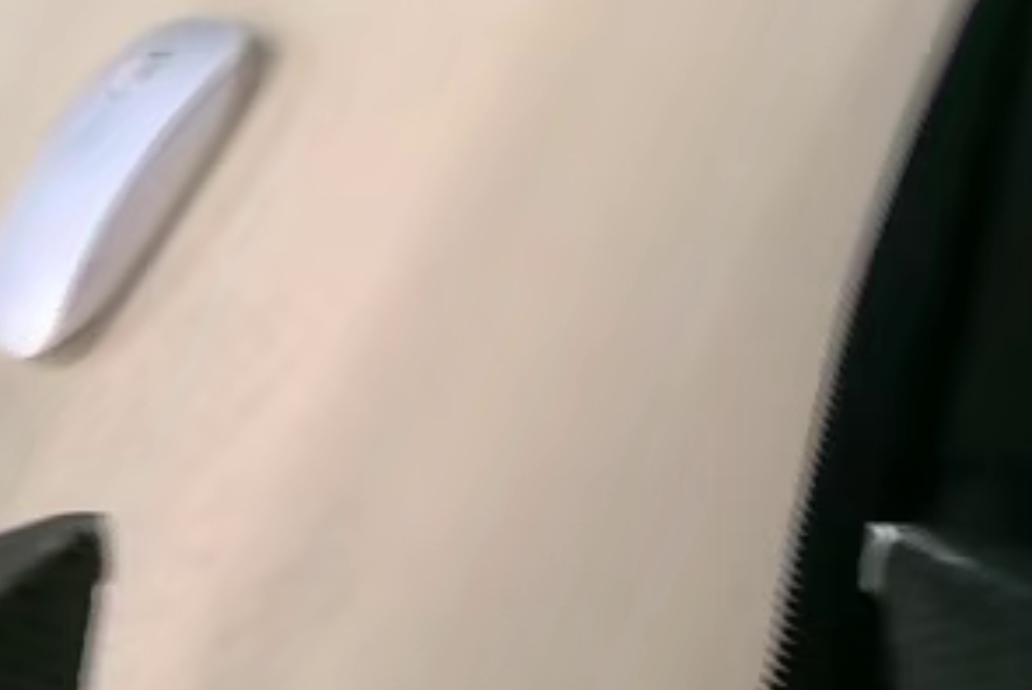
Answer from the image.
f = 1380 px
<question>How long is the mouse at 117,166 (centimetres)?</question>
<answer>roughly 11.0 centimeters</answer>
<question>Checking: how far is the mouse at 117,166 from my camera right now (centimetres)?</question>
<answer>roughly 37.9 centimeters</answer>
